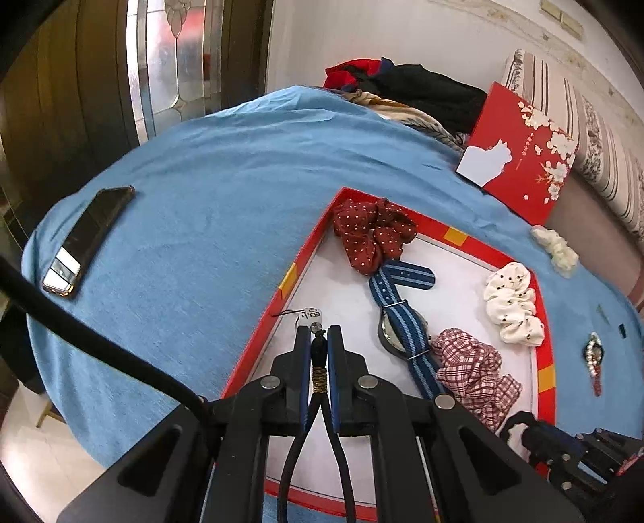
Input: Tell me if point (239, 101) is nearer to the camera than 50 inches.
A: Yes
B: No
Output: A
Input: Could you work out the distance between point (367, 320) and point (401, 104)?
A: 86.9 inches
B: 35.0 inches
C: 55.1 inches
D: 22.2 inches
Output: D
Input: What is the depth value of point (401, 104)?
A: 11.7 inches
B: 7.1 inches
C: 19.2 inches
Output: C
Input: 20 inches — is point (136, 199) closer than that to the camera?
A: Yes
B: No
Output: A
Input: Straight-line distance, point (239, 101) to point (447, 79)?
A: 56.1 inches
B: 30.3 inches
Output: B
